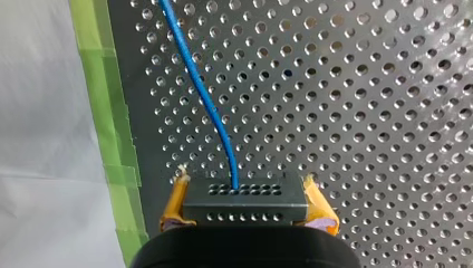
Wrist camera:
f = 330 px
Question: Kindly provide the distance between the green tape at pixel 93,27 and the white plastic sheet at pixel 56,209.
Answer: Approximately 25.0 centimetres.

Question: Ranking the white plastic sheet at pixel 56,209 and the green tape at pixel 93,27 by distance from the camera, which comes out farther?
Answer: The white plastic sheet.

